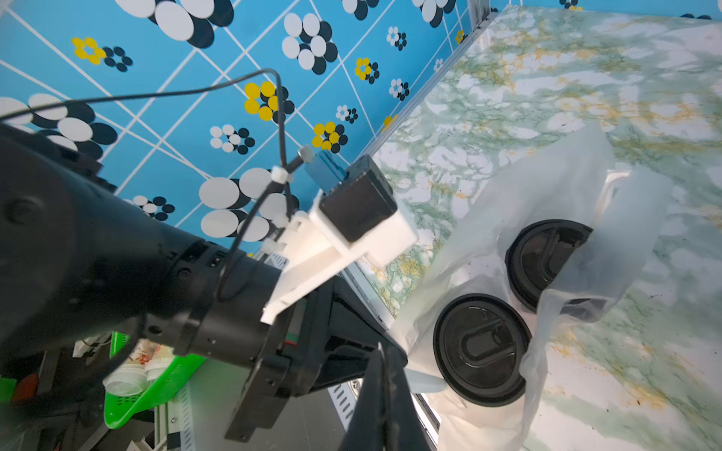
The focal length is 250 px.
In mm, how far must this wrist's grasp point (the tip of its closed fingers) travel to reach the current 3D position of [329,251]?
62

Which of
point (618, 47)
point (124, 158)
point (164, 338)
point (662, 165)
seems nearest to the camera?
point (164, 338)

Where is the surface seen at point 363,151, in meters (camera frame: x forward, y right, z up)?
(0.689, -0.031, 0.177)

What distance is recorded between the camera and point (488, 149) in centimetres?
50.4

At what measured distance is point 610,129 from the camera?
419 millimetres

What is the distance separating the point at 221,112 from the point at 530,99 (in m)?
0.61

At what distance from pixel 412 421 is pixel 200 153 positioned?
0.58 m

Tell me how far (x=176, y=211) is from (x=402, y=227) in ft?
1.94

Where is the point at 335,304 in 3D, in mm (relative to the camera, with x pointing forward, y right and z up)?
(169, -26, -53)

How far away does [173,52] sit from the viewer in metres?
0.40

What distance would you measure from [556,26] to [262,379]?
780 mm

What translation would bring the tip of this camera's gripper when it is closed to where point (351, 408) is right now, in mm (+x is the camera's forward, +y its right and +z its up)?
(323, -40, -241)

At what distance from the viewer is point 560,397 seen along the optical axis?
318mm

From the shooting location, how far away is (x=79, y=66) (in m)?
0.36

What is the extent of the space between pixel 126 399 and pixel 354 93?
84.0 cm

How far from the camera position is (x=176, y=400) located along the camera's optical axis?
1.929 feet

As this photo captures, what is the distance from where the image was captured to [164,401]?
58.5 cm

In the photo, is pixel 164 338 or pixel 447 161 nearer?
pixel 164 338

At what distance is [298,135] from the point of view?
22.72 inches

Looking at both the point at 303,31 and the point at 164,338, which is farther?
the point at 303,31

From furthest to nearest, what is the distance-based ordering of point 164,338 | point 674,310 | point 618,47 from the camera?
point 618,47, point 674,310, point 164,338

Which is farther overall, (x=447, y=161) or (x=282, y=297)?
(x=447, y=161)

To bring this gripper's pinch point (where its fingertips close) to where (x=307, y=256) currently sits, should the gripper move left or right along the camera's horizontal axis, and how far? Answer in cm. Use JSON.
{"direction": "left", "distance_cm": 4.0}

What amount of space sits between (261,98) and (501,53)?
54.8 centimetres

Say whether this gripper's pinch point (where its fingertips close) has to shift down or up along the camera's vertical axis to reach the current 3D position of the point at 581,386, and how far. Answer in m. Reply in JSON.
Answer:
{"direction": "down", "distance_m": 0.143}

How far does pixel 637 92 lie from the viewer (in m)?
0.42

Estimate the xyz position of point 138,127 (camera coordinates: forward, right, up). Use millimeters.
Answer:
(428, -404, 148)
